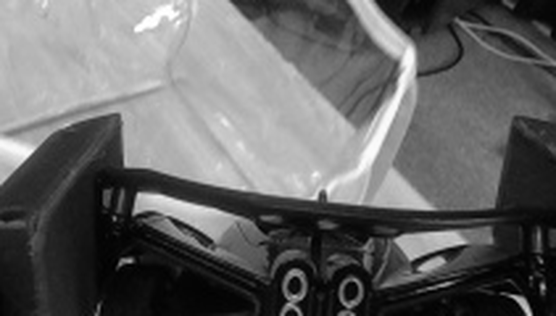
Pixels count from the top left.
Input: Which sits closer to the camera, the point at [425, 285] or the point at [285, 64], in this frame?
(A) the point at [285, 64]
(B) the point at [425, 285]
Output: B
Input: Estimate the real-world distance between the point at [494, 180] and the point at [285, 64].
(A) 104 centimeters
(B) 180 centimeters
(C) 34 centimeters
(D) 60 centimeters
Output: A
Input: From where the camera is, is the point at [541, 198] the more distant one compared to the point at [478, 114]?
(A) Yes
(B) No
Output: B
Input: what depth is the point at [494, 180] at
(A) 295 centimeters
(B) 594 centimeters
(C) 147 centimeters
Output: C
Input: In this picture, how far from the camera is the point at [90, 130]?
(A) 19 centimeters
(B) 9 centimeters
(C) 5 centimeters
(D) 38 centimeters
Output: B
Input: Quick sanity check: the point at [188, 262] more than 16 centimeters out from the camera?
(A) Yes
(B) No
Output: B
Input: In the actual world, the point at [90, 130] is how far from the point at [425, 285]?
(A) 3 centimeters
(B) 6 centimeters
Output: B
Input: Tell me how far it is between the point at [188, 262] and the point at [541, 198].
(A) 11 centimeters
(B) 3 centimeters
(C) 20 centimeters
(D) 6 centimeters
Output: D
